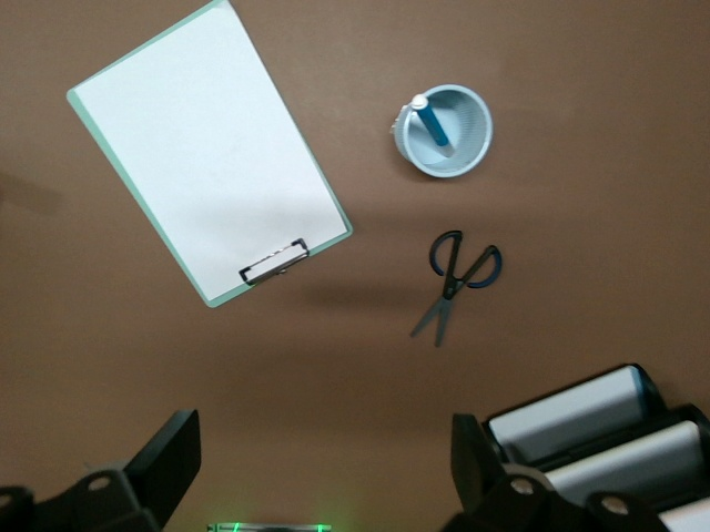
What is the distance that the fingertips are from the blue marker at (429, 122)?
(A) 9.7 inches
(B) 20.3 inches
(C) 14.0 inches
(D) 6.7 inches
(C) 14.0 inches
